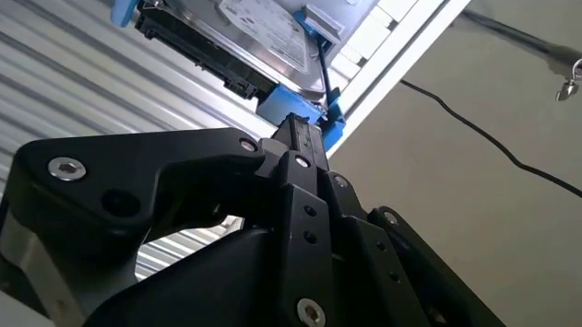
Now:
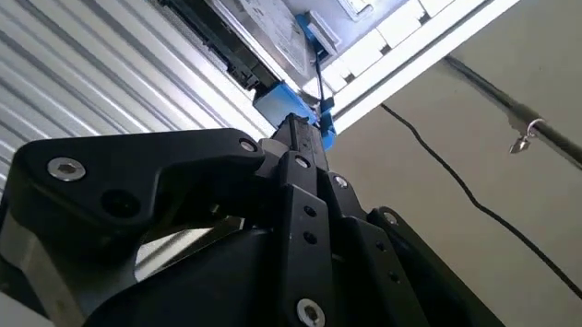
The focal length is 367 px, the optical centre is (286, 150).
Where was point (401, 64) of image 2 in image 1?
[412, 36]
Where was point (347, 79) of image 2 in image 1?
[359, 64]
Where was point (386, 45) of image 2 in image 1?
[392, 20]
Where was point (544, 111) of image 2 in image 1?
out of view
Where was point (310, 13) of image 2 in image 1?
[307, 7]
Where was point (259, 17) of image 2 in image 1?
[249, 25]
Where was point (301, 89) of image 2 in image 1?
[301, 87]
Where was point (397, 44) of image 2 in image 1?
[403, 17]
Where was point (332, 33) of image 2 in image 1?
[333, 22]
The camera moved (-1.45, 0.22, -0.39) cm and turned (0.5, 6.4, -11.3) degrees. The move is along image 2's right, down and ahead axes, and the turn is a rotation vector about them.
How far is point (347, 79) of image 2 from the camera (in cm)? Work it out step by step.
In image 1: (359, 64)
Lens distortion: small
With the camera's turn undone = (359, 64) rotated by (-0.5, -6.4, 11.3) degrees = (332, 81)
Parallax in x = 332 - 347 = -15 px
Pixels from centre = 332 - 286 = 46 px
Depth = (focal length * move right - pixels from centre * move ahead) / parallax = (367 * (-1.45) - 46 * (-0.39)) / (-15) = (-532.15 - (-17.94)) / (-15) = -514.21 / (-15) = 34.3 cm
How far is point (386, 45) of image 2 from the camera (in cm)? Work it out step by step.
In image 1: (392, 20)
Lens distortion: small
With the camera's turn undone = (392, 20) rotated by (-0.5, -6.4, 11.3) degrees = (371, 46)
Parallax in x = 371 - 386 = -15 px
Pixels from centre = 371 - 286 = 85 px
Depth = (focal length * move right - pixels from centre * move ahead) / parallax = (367 * (-1.45) - 85 * (-0.39)) / (-15) = (-532.15 - (-33.15)) / (-15) = -499 / (-15) = 33.3 cm
